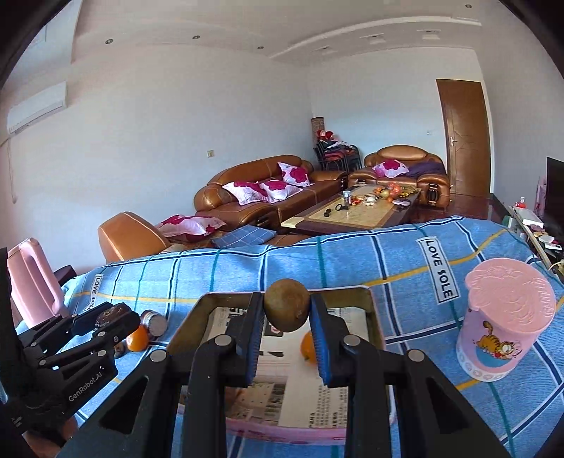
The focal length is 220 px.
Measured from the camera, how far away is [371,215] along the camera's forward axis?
4.614ft

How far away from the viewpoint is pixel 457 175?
9.238 feet

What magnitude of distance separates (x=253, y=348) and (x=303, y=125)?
171.99 inches

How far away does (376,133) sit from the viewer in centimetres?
340.4

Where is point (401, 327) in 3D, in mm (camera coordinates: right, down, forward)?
(131, 95, 205)

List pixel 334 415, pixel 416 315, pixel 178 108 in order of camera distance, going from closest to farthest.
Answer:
pixel 334 415, pixel 416 315, pixel 178 108

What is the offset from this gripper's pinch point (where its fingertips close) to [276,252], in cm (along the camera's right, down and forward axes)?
(-1.2, -2.2, 17.7)

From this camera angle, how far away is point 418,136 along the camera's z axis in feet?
9.700

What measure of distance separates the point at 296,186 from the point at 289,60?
281.1 centimetres

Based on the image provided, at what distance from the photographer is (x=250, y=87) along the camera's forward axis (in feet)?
9.035

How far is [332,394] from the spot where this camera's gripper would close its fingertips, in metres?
0.108

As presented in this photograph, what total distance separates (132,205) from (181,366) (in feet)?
8.044

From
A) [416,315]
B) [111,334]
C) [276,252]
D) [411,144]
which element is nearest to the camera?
[111,334]

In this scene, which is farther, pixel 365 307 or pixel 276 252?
pixel 276 252

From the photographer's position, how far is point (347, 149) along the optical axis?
3.532 metres

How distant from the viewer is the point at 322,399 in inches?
5.94

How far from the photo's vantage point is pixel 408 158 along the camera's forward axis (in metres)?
2.893

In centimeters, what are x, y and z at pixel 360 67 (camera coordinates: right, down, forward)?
(145.7, -333.8, 293.7)

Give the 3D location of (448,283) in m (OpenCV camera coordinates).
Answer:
(0.205, 0.052, 0.210)

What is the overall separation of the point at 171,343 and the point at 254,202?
6.780 ft

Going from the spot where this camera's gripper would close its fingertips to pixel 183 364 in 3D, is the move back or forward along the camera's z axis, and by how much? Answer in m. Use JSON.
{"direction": "back", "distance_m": 0.066}

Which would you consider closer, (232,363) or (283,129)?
(232,363)

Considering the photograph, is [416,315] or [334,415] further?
[416,315]

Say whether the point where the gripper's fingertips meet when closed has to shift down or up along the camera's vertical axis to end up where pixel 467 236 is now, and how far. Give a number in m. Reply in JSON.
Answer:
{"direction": "up", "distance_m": 0.046}

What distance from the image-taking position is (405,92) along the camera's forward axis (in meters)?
2.722

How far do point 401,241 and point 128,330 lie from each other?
1.062ft

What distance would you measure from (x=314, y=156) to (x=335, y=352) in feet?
14.303
